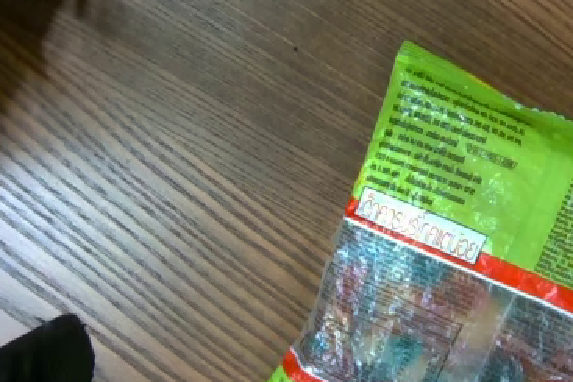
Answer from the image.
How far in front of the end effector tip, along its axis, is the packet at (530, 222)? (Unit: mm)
approx. 90 mm
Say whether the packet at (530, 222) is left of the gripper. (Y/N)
N
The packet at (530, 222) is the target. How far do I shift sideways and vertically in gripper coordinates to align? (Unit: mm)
right 69 mm, down 31 mm
